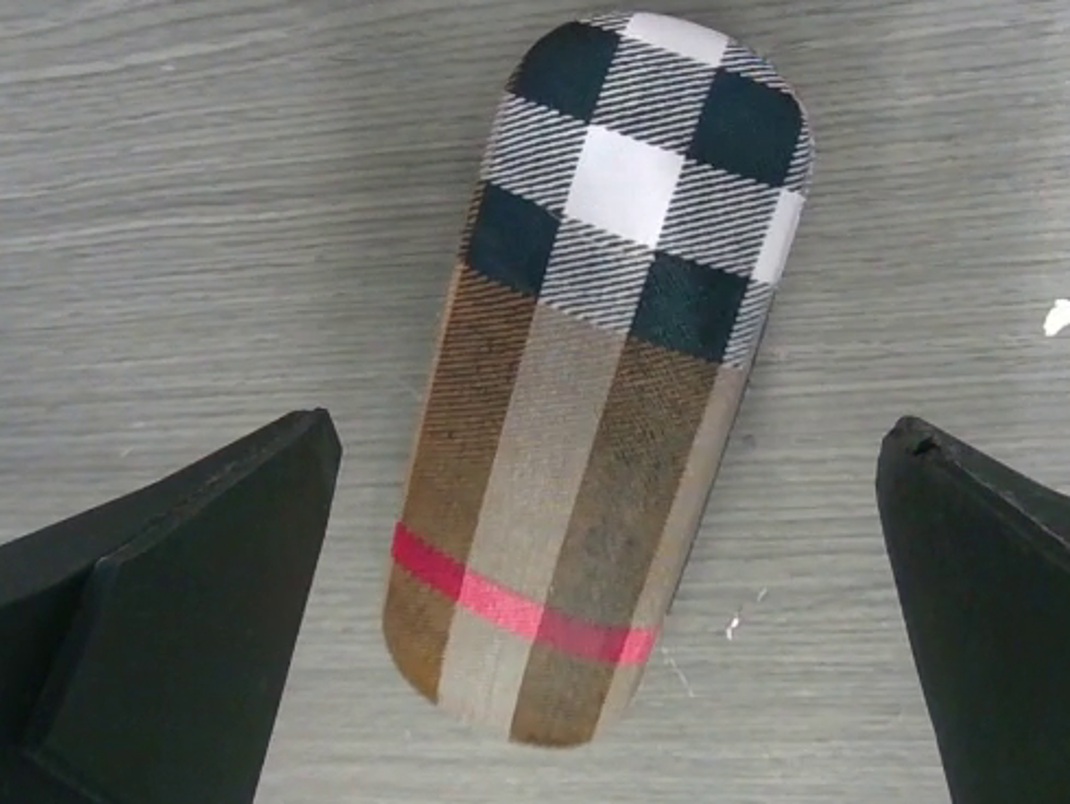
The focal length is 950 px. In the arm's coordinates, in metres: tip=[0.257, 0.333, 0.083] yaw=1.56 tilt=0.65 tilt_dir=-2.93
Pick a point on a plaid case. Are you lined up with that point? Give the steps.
Plaid case: at (651, 149)
Spot straight below the gripper: (624, 388)
Error right in the picture ≈ 0.005 m
Error up in the picture ≈ 0.043 m
Picture right, in the arm's axes = (cos(yaw), sin(yaw)) = (cos(1.56), sin(1.56)) = (0.011, 1.000)
Picture up, in the arm's axes = (-sin(yaw), cos(yaw)) = (-1.000, 0.011)
Move = error right × picture right + error up × picture up = 0.005 × (0.011, 1.000) + 0.043 × (-1.000, 0.011) = (-0.043, 0.005) m
New position = tip + move = (0.257, 0.333) + (-0.043, 0.005) = (0.214, 0.338) m
Length of the move = √((-0.043)² + 0.005²) = 0.043 m
Lined up (within 0.02 m)? 0.043 ≥ 0.02, so no
